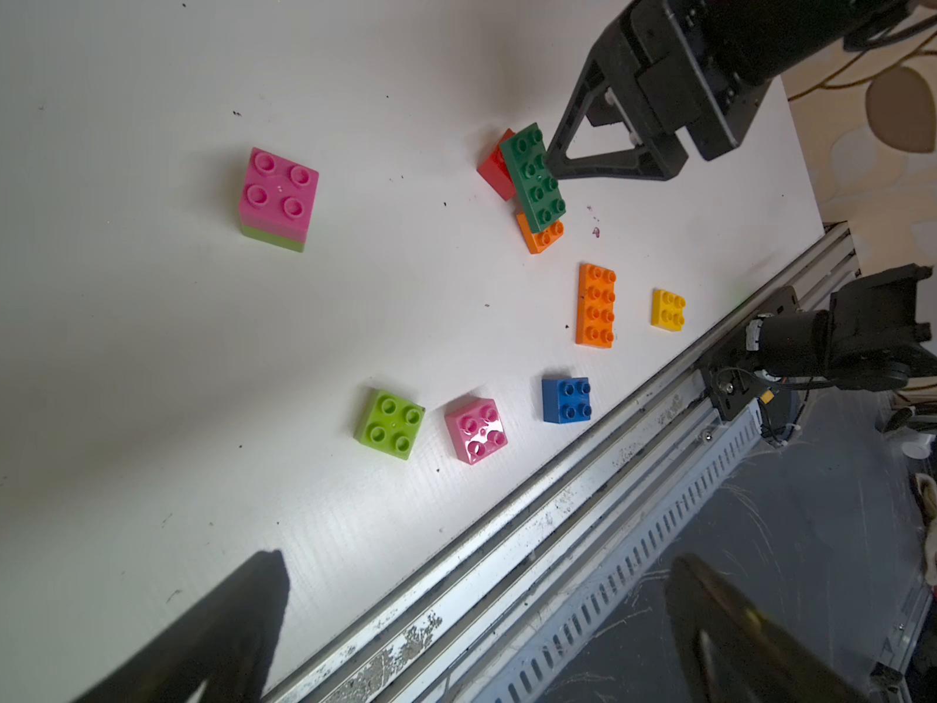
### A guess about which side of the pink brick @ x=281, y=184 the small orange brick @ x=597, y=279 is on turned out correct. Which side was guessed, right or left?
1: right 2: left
1

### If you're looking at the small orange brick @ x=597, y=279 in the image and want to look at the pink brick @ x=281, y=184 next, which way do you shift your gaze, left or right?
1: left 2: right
1

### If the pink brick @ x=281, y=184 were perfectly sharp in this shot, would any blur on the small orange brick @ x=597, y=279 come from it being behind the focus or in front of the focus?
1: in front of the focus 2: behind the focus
2

